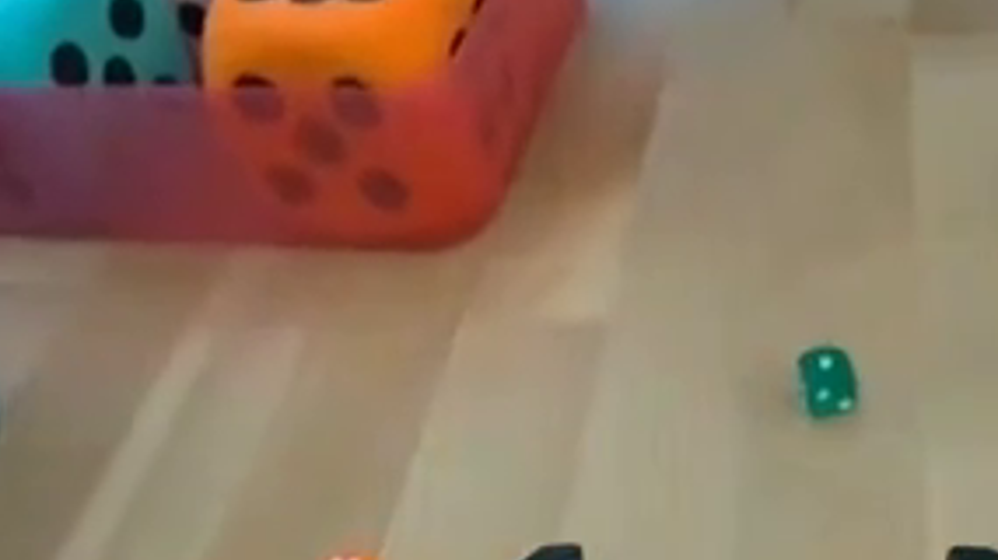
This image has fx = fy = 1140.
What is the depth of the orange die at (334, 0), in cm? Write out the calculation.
Actual size ≈ 8.4 cm
Opposite edges: (215, 0), (481, 0)
Apparent size = 481 - 215 = 266 px
Depth = focal length × actual size / apparent size = 1140 × 8.4 / 266 = 36.0 cm
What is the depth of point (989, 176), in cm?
38.1
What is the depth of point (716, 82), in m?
0.441
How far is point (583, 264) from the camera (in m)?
0.378
